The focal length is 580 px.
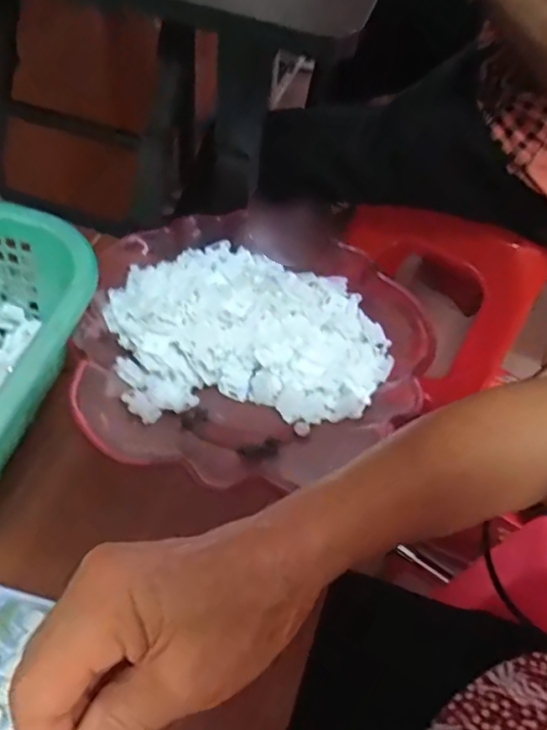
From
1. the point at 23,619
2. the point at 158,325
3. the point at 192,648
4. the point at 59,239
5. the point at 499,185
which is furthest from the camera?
the point at 499,185

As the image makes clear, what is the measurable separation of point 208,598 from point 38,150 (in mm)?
528

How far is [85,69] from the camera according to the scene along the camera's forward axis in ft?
1.608

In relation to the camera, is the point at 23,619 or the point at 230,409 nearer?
the point at 23,619

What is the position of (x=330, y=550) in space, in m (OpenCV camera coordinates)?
(0.022, 0.072, 0.223)

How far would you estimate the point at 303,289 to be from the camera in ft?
1.503

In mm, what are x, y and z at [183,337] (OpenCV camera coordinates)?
(-66, -20, 422)

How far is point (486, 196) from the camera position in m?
0.702

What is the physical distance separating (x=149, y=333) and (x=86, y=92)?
24.8 cm

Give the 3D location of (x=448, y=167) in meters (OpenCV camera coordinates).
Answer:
(0.212, -0.239, 0.696)

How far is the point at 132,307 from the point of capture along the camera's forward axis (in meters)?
0.425

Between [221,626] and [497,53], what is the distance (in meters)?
0.622

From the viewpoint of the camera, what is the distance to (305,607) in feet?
0.682

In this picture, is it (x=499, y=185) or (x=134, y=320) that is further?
(x=499, y=185)

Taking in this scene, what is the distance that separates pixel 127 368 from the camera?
41.2cm

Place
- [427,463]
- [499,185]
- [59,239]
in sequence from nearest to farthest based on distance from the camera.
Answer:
[427,463] → [59,239] → [499,185]

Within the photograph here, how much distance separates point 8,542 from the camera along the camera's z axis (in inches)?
13.70

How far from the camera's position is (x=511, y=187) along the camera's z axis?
2.151ft

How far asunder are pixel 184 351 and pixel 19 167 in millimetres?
330

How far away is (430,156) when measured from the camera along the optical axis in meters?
0.702

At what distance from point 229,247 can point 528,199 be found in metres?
0.391

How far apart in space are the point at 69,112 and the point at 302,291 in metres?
0.292
